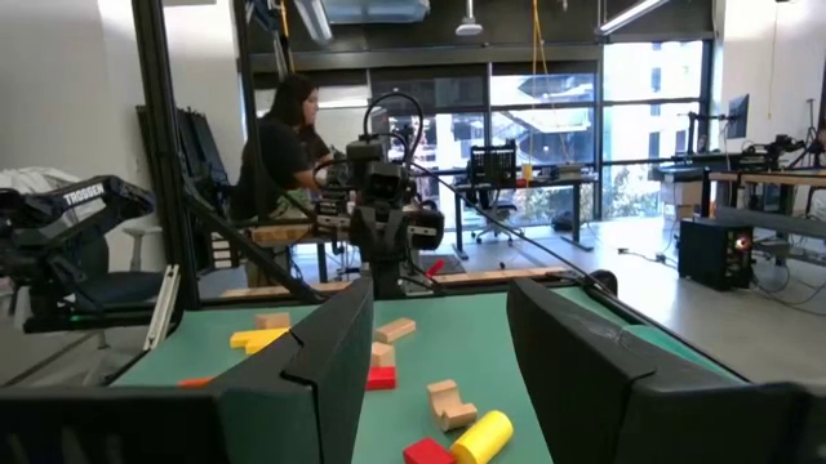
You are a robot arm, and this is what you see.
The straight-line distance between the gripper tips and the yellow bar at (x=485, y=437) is 306 mm.
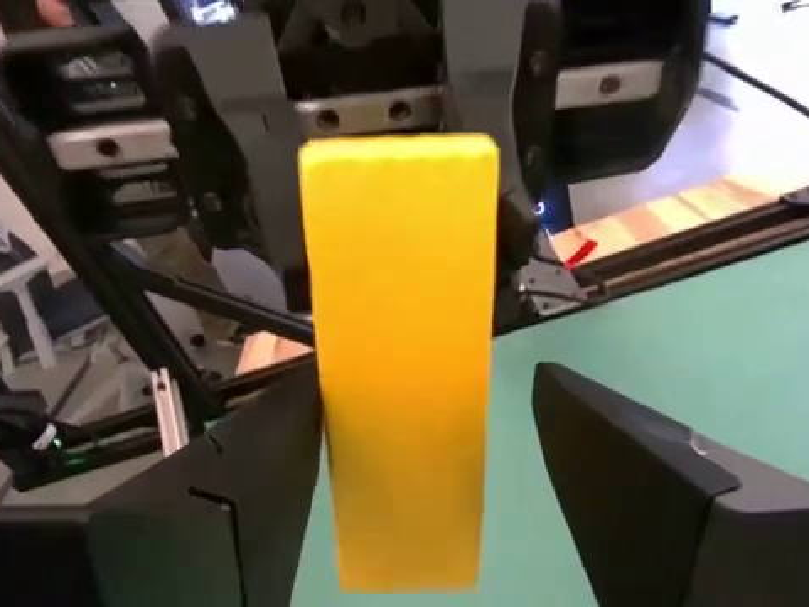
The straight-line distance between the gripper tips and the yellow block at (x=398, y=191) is 46 mm.
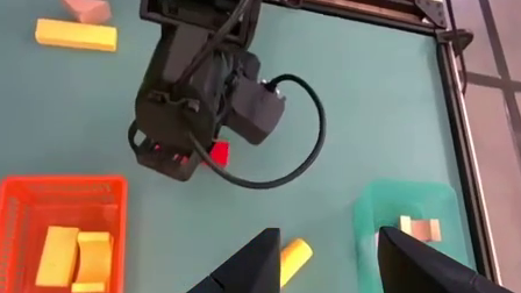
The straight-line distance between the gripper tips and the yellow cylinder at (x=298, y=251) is 349 mm.
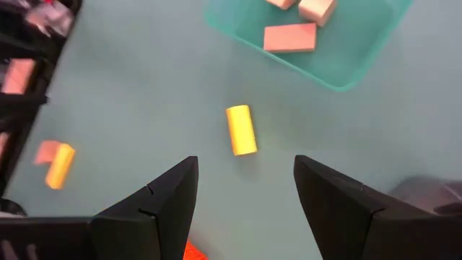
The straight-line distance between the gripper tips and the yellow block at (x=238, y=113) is 190 mm.
